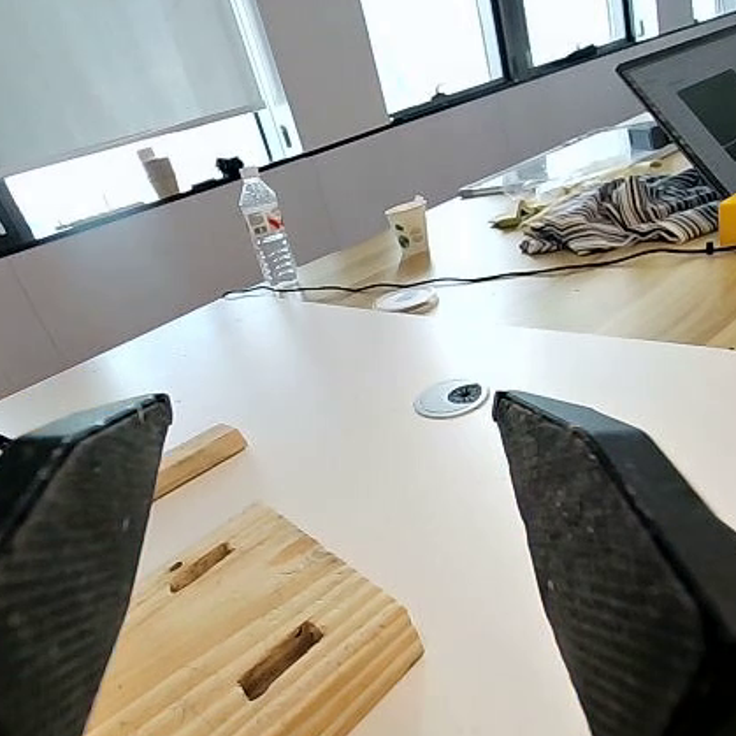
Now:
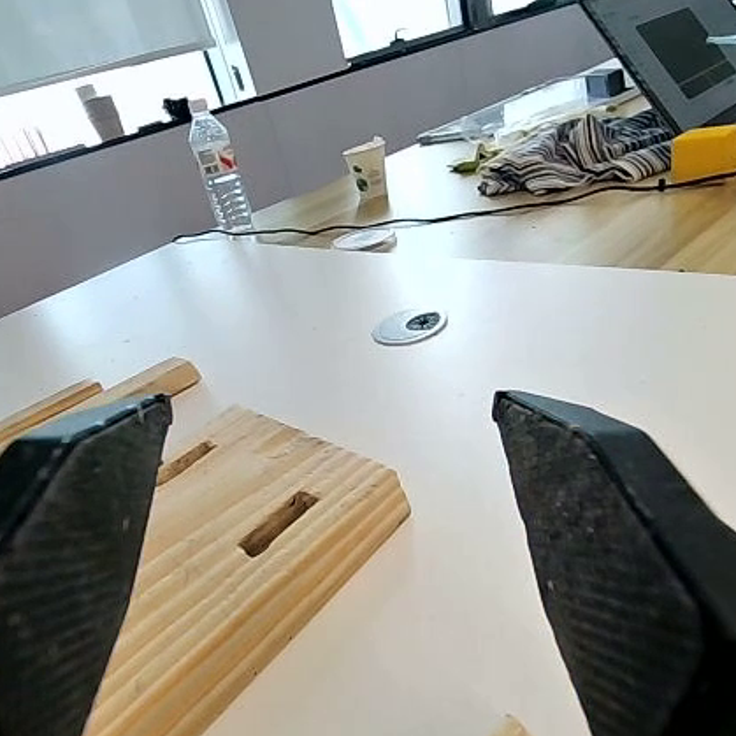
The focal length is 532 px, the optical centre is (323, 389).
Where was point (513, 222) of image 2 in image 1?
[556, 284]
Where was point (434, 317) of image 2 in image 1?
[476, 389]
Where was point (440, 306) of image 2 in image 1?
[481, 377]
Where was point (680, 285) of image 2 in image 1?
[731, 364]
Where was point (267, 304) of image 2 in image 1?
[311, 367]
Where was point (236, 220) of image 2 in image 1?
[282, 276]
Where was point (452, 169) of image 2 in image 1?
[493, 225]
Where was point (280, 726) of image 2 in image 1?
out of view
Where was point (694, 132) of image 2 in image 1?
out of view
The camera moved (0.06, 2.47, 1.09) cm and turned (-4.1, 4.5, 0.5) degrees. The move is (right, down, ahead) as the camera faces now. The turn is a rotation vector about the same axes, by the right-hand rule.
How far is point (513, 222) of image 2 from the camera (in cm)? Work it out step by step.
In image 1: (556, 284)
Lens distortion: small
Corrected for the turn = (556, 284) rotated by (4.1, -4.5, -0.5) degrees = (510, 246)
Shift in y = 246 - 222 = 24 px
Pixels from centre = 246 - 389 = -143 px
Depth = (focal length * move down - pixels from centre * move ahead) / shift = (532 * 2.47 - (-143) * 1.09) / 24 = (1314.04 - (-155.87)) / 24 = 1469.91 / 24 = 61.2 cm
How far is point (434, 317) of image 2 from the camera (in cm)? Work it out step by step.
In image 1: (476, 389)
Lens distortion: small
Corrected for the turn = (476, 389) rotated by (4.1, -4.5, -0.5) degrees = (432, 350)
Shift in y = 350 - 317 = 33 px
Pixels from centre = 350 - 389 = -39 px
Depth = (focal length * move down - pixels from centre * move ahead) / shift = (532 * 2.47 - (-39) * 1.09) / 33 = (1314.04 - (-42.51)) / 33 = 1356.55 / 33 = 41.1 cm
